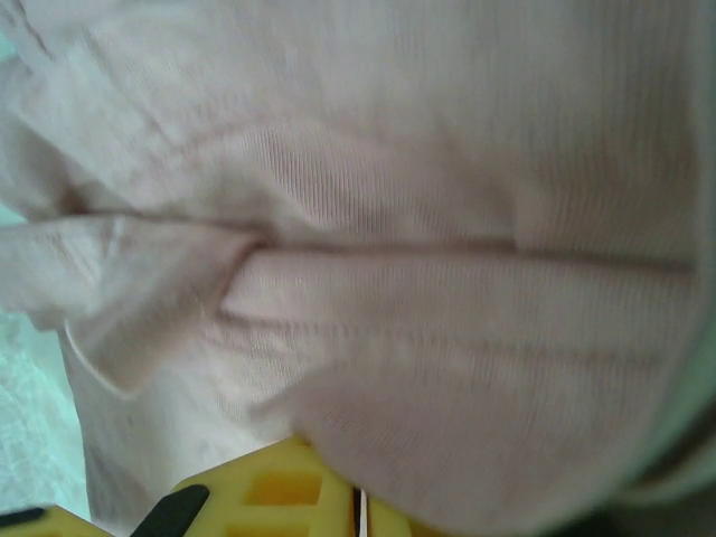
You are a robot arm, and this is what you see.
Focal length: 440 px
**Farther one, the point at <365, 75> or the point at <52, 167>? Answer in a sentence.**
Looking at the point at <365, 75> and the point at <52, 167>, the one further back is the point at <52, 167>.

**Compute the depth of the point at <489, 197> in camera coordinates. Answer in a sentence.**
The point at <489, 197> lies at roughly 6.8 centimeters from the camera.

**How far into the scene is the point at <302, 393>, counting from the camera? Answer in a sentence.**
The image puts the point at <302, 393> at a depth of 8.7 centimeters.

**What distance separates the point at <281, 196> from the camera? Answer in a sentence.**
The estimated depth of the point at <281, 196> from the camera is 8.7 centimeters.

**What's the distance to the point at <397, 54> from the camera position? Answer in a sentence.**
From the lens, the point at <397, 54> is about 6.8 centimeters away.

